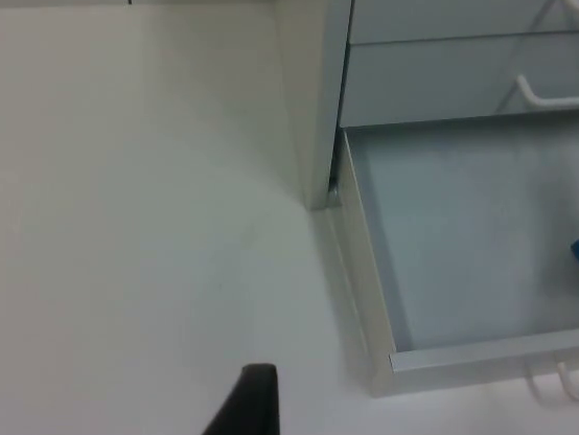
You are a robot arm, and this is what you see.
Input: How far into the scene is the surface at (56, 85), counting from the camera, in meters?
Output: approx. 0.618 meters
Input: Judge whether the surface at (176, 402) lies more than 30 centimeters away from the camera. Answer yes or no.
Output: yes
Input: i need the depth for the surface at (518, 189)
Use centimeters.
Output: approx. 54.6 centimeters
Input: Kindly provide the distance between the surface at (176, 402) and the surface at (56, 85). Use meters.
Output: approx. 0.340 meters
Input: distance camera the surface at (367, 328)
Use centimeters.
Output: approx. 46.9 centimeters
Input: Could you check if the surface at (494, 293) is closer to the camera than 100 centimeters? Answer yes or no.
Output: yes
